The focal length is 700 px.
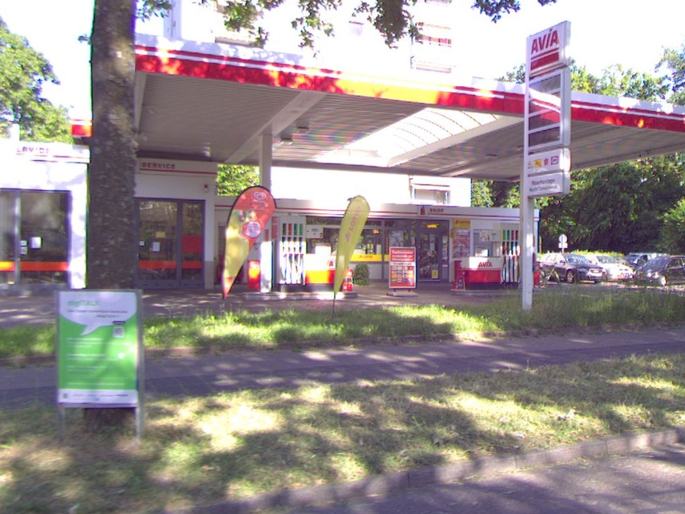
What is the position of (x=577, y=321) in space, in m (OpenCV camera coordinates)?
(4.87, 1.29, 14.04)

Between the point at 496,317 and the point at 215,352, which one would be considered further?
the point at 496,317

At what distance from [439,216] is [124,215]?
24378mm

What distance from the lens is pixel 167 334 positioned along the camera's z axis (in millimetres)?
11553

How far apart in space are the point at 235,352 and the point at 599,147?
1691 cm

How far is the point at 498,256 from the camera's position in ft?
76.0

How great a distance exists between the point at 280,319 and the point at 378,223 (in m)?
16.0

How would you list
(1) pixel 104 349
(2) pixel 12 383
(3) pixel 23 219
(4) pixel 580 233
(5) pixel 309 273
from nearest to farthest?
(1) pixel 104 349, (2) pixel 12 383, (5) pixel 309 273, (3) pixel 23 219, (4) pixel 580 233

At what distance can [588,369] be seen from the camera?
871 cm

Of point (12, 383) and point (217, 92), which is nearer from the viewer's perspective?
point (12, 383)

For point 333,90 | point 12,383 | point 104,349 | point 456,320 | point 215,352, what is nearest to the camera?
point 104,349

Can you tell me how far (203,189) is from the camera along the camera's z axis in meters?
25.8

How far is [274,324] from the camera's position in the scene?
40.5 feet

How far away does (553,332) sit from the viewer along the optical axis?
1303 centimetres

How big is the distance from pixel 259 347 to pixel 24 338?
3.36m

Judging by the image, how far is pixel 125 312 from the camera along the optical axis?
5.79 meters

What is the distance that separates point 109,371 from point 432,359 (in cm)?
548

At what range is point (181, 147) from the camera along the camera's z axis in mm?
26054

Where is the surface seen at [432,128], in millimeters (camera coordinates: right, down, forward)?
(3093, -4218, 23744)

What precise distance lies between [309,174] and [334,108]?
2952 centimetres

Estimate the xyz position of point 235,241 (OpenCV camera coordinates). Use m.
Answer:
(-1.96, -0.27, 13.61)

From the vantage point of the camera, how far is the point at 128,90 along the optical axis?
6061 mm

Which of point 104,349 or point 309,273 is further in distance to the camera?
point 309,273
